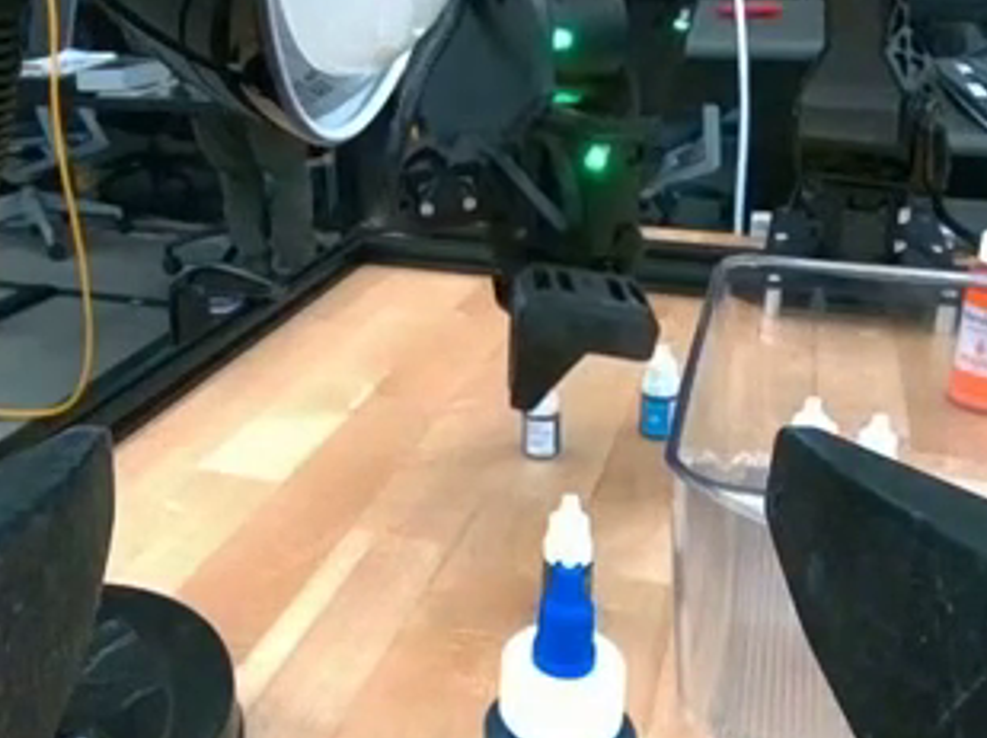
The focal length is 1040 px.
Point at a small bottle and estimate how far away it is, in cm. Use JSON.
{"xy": [557, 726], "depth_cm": 21.5}
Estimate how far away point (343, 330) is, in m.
0.685
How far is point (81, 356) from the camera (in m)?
2.059
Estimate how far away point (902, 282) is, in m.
0.460
